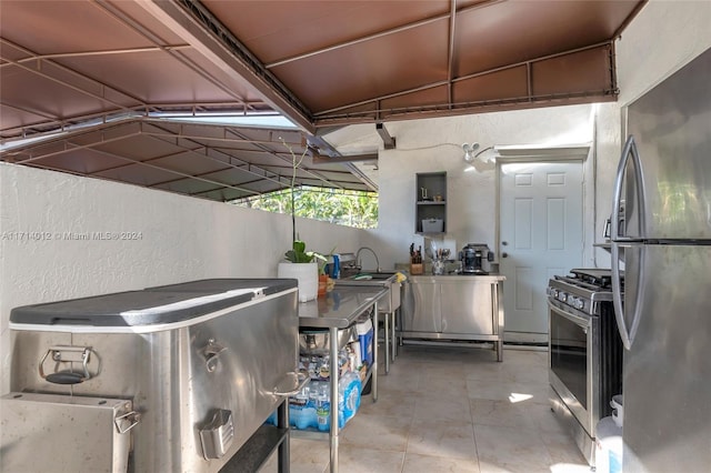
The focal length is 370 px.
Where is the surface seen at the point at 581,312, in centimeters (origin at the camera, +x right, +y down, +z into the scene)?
(126, 43, 206)

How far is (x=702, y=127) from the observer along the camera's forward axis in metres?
1.18

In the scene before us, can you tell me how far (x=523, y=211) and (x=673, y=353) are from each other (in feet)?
11.1

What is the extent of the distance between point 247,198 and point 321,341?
30.5 ft

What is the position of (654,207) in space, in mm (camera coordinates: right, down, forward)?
(1120, -110, 1381)

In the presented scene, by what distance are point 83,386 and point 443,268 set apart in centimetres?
390

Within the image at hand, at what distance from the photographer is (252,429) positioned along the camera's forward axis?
3.44ft

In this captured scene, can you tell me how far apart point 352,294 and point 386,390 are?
1050 mm

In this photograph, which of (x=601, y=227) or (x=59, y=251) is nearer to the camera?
(x=59, y=251)

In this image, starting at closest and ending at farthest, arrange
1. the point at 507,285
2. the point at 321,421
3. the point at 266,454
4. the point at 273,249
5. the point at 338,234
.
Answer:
the point at 266,454 → the point at 321,421 → the point at 273,249 → the point at 338,234 → the point at 507,285

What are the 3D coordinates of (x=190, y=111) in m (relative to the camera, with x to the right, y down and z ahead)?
(-1.75, -1.32, 3.91)

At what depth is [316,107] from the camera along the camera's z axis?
3365mm

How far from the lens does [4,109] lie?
397 centimetres

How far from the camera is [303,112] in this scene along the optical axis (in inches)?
131

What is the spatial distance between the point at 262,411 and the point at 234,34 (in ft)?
6.88

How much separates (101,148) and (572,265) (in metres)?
6.71

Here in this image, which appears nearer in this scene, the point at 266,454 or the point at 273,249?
the point at 266,454

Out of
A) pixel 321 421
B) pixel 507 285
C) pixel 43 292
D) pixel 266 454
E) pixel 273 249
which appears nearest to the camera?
pixel 43 292

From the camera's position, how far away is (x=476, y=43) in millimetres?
2750

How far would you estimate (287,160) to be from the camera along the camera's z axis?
6148 mm

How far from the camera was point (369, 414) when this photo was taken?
2.55m

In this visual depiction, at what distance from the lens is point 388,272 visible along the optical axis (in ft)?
12.7
